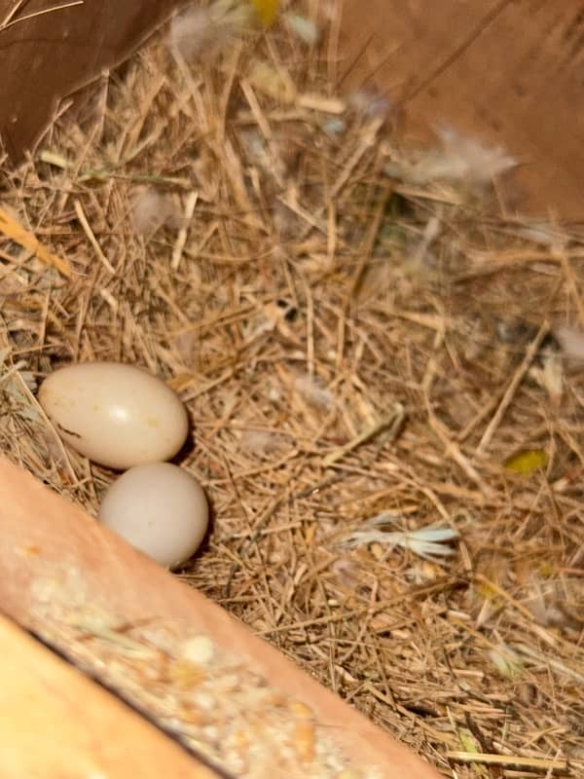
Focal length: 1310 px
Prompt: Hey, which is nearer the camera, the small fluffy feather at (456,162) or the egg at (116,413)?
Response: The egg.

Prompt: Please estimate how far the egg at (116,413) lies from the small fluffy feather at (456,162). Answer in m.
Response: ~0.199 metres.

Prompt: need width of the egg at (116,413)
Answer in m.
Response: ~0.037 metres.

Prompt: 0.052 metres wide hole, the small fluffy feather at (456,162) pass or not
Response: Yep.

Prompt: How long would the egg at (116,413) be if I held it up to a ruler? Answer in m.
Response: ~0.057 metres.

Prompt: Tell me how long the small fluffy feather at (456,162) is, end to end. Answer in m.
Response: ~0.056 metres.

